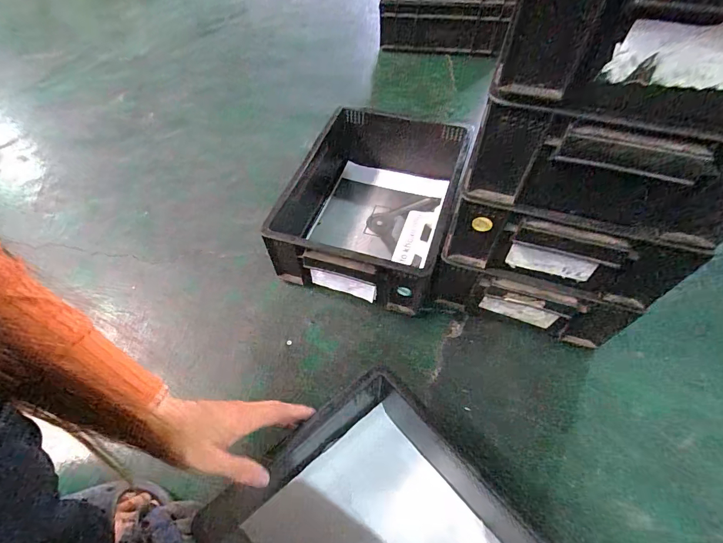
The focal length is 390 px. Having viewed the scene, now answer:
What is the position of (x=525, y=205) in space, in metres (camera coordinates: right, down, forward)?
(0.169, -0.067, 0.414)

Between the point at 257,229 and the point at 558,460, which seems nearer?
the point at 558,460

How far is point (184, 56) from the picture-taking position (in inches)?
46.24

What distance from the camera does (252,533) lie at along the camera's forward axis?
0.41 m

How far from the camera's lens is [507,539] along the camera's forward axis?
1.341 feet

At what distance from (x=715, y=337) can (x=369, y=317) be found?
517mm

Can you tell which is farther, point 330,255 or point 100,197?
point 100,197

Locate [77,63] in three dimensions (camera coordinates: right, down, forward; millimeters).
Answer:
(-905, -658, 1227)

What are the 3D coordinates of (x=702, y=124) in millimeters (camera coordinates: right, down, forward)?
(255, -109, 310)

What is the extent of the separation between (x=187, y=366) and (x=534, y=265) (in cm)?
49.1

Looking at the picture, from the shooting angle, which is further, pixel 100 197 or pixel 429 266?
pixel 100 197

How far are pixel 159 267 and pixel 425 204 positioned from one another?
19.45 inches

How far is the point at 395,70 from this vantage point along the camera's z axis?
115.6cm

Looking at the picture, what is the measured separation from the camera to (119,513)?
407 mm

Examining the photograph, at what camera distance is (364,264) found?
0.52 m

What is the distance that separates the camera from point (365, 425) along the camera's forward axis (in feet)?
1.53

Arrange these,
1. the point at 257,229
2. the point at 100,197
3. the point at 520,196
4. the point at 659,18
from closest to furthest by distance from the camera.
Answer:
the point at 659,18, the point at 520,196, the point at 257,229, the point at 100,197

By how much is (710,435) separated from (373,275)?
0.48 meters

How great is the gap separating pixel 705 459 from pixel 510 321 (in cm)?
27.5

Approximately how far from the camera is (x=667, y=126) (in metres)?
0.32

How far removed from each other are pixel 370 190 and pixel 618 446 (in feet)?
1.84

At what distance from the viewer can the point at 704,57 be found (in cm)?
28.4

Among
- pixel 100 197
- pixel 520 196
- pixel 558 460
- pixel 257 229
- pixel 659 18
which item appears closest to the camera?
pixel 659 18
